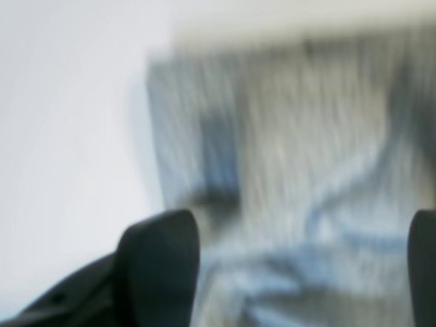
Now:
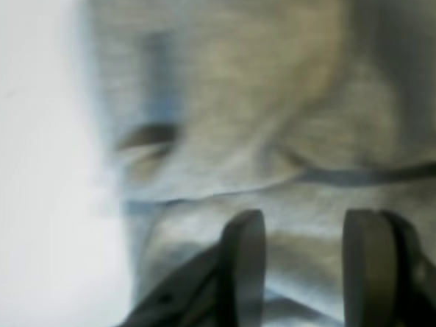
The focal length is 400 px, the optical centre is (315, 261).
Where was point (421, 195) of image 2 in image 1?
out of view
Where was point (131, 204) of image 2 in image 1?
hidden
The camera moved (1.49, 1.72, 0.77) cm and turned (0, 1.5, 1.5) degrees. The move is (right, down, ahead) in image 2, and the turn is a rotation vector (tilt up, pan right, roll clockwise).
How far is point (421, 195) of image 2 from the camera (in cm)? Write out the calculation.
Same point in image 1: out of view, so can't triangulate
Depth by eye ≈ 13.2 cm
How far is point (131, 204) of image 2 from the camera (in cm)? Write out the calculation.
Same point in image 1: hidden, so can't triangulate
Depth by eye ≈ 15.8 cm
